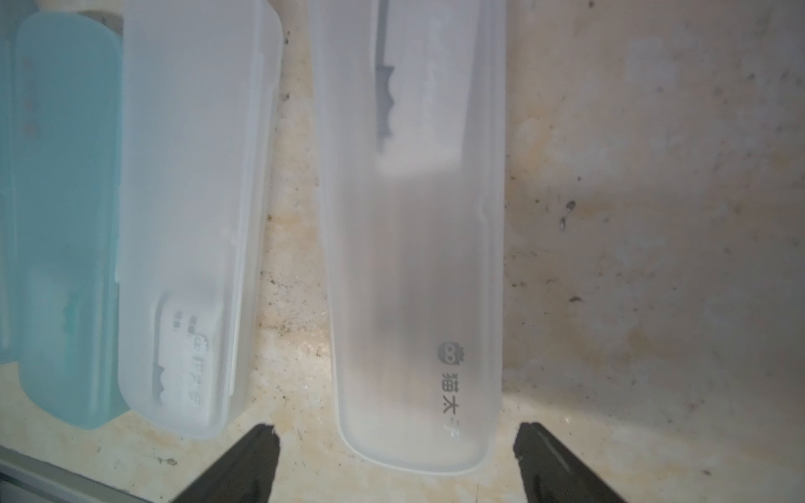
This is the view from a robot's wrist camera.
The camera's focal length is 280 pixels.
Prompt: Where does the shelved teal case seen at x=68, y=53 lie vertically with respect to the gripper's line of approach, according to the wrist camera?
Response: 0.113 meters up

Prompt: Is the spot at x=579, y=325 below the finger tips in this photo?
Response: no

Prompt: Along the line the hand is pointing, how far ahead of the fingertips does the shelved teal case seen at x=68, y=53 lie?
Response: about 0.102 meters

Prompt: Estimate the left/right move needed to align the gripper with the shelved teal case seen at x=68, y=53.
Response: 0.161 meters left

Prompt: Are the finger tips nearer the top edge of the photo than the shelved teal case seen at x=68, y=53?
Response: no

